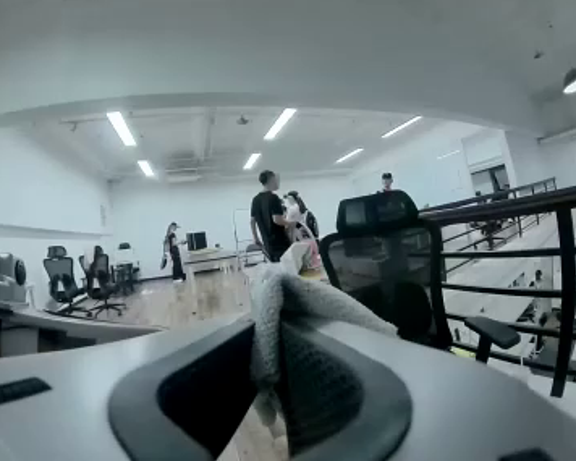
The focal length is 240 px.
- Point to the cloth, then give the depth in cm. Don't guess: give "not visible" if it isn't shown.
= <283, 308>, 10cm
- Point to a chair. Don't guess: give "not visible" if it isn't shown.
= <390, 259>
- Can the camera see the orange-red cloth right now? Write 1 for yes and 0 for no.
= 0
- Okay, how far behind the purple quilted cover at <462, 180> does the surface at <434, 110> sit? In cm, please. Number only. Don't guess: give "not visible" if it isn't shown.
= not visible
